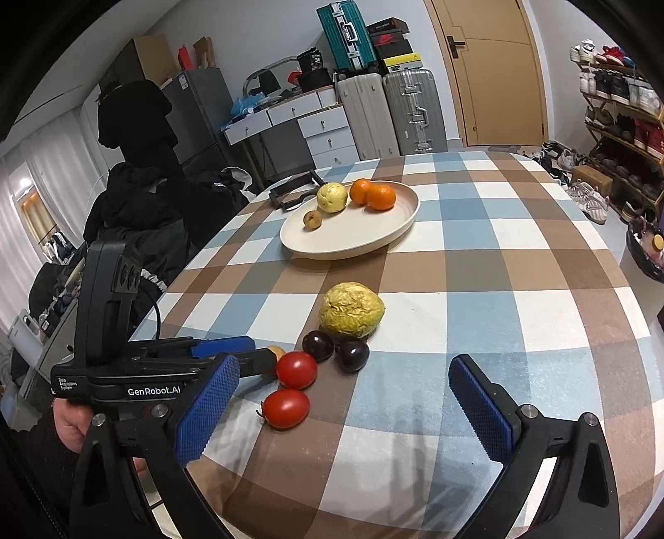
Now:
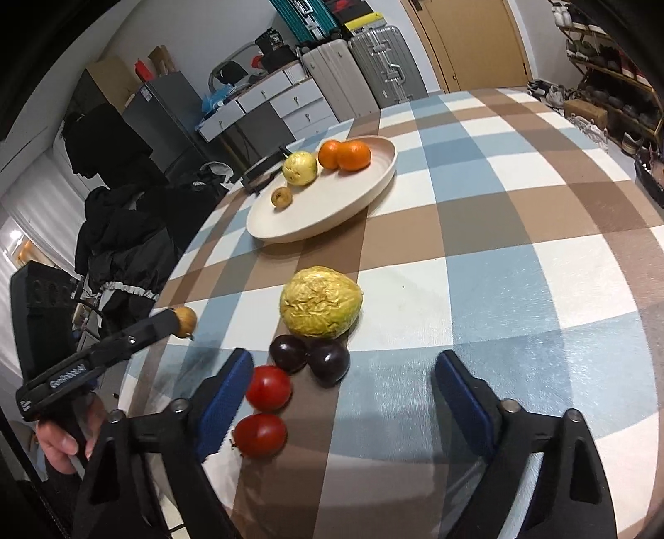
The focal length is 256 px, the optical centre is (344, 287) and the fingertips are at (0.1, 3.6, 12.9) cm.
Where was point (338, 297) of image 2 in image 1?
[370, 306]
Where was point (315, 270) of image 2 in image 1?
[354, 284]
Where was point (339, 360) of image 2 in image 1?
[361, 354]
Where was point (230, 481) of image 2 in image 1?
[248, 448]
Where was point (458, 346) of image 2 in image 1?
[450, 354]
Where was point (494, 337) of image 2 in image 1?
[476, 352]
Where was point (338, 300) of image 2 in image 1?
[369, 308]
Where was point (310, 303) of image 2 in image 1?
[349, 307]
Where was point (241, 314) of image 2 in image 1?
[269, 311]
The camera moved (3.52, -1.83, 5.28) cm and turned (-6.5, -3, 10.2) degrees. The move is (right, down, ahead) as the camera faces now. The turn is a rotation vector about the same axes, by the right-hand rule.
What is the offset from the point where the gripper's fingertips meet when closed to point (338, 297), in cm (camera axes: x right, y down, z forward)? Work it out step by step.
Match in image 1: (370, 306)
Lens distortion: small
With the camera's turn undone = (370, 306) rotated by (6.5, 3, -10.2) degrees = (384, 271)
Shift in x = 384 - 338 = 46 px
Pixels from centre = 384 - 344 = 40 px
Depth = (focal length * move right - pixels from centre * move ahead) / shift = (256 * 3.52 - 40 * 5.28) / 46 = (901.12 - 211.2) / 46 = 689.92 / 46 = 15.0 cm
Right of the camera = (x - centre x) * depth / focal length = (338 - 344) * 15.0 / 256 = -0.4 cm
Down from the camera = (y - centre y) * depth / focal length = (297 - 287) * 15.0 / 256 = 0.6 cm
Offset = (right, down, depth) - fingertips = (-0.4, 0.6, 15.0) - (0.1, 3.6, 12.9) = (-0.5, -3.0, 2.1) cm
Would the fingertips close on that exact spot? no
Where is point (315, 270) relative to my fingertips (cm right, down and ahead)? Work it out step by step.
Match in image 1: (354, 284)
Lens distortion: small
With the camera's turn undone = (354, 284) rotated by (6.5, 3, -10.2) degrees = (364, 252)
Shift in x = 364 - 315 = 49 px
Pixels from centre = 364 - 344 = 20 px
Depth = (focal length * move right - pixels from centre * move ahead) / shift = (256 * 3.52 - 20 * 5.28) / 49 = (901.12 - 105.6) / 49 = 795.52 / 49 = 16.2 cm
Right of the camera = (x - centre x) * depth / focal length = (315 - 344) * 16.2 / 256 = -1.8 cm
Down from the camera = (y - centre y) * depth / focal length = (270 - 287) * 16.2 / 256 = -1.1 cm
Offset = (right, down, depth) - fingertips = (-1.8, -1.1, 16.2) - (0.1, 3.6, 12.9) = (-1.9, -4.7, 3.3) cm
Would the fingertips close on that exact spot? no
